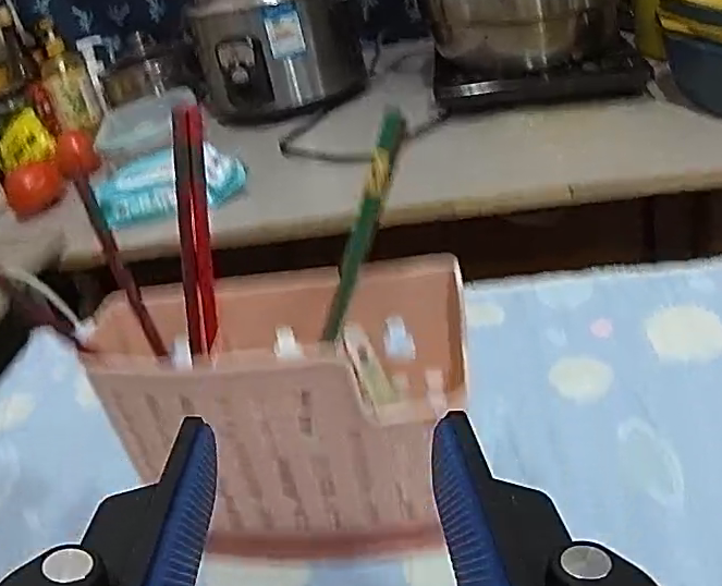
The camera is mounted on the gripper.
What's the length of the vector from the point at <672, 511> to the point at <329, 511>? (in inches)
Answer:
I get 7.5in.
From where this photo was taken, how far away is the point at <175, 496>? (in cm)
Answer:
Its depth is about 9.5cm.
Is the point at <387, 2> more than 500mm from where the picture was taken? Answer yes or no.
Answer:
Yes
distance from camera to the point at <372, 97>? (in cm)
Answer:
Somewhere near 96.5cm.
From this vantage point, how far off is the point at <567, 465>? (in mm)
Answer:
Looks like 380mm.
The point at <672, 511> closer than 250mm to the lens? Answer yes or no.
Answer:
No
